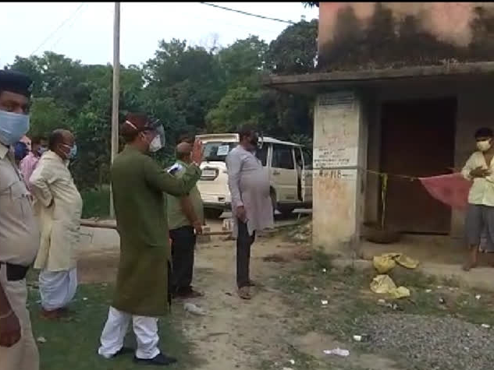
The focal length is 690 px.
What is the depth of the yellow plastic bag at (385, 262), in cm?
779.7
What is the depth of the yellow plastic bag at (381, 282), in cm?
743.0
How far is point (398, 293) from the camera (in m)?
7.20
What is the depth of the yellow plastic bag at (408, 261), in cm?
796.5
